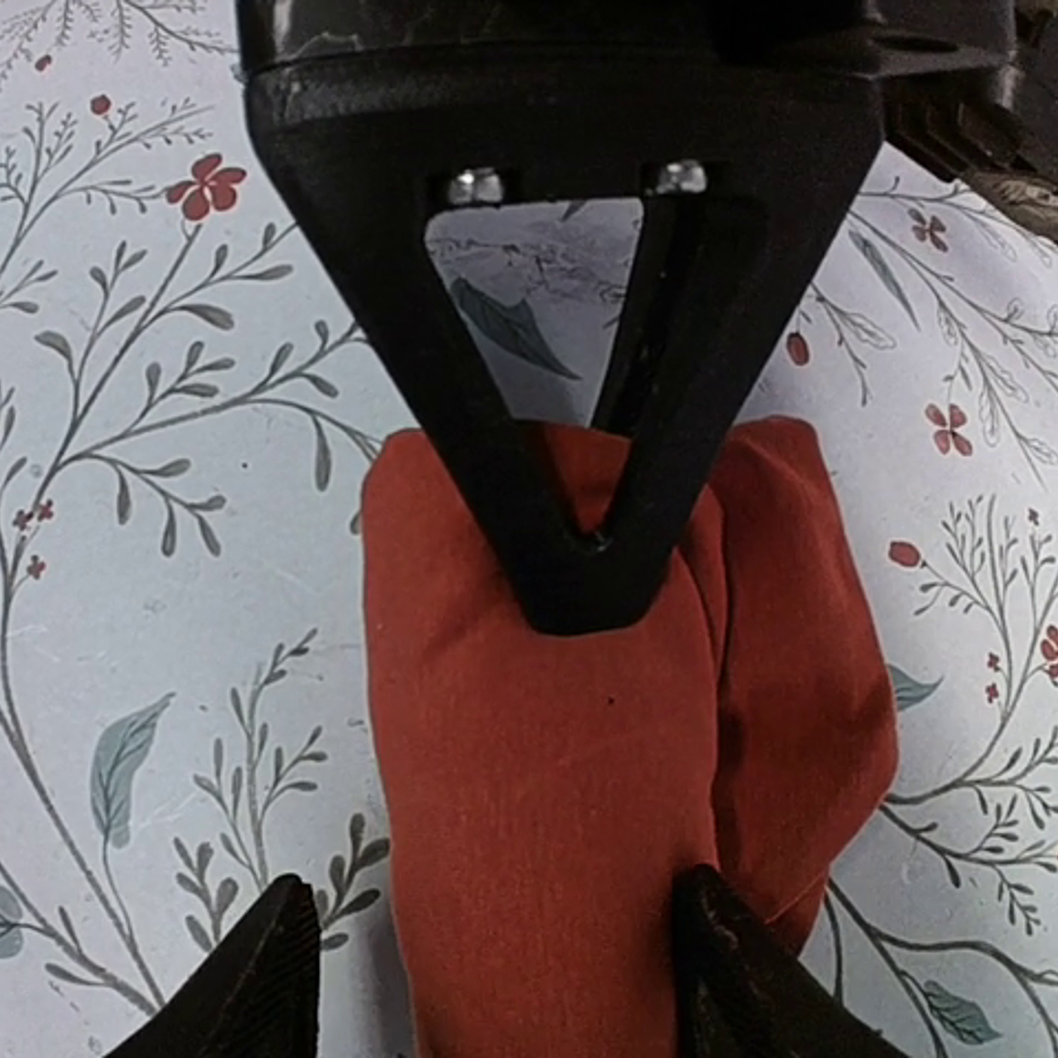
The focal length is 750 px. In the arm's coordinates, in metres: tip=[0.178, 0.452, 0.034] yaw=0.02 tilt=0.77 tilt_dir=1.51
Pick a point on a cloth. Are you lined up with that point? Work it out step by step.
Cloth: pixel (558, 772)
Where the gripper would land if lowered vertically: (491, 907)
Offset right in the picture ≈ 0.007 m
Offset up in the picture ≈ 0.019 m
Picture right, in the arm's axes = (cos(yaw), sin(yaw)) = (cos(0.02), sin(0.02)) = (1.000, 0.020)
Picture up, in the arm's axes = (-sin(yaw), cos(yaw)) = (-0.020, 1.000)
Move = offset right × picture right + offset up × picture up = 0.007 × (1.000, 0.020) + 0.019 × (-0.020, 1.000) = (0.007, 0.019) m
Goal = tip + move = (0.178, 0.452) + (0.007, 0.019) = (0.185, 0.471) m
Length of the move = √(0.007² + 0.019²) = 0.02025 m
Lined up (within 0.02 m)? 0.02025 ≥ 0.02, so no
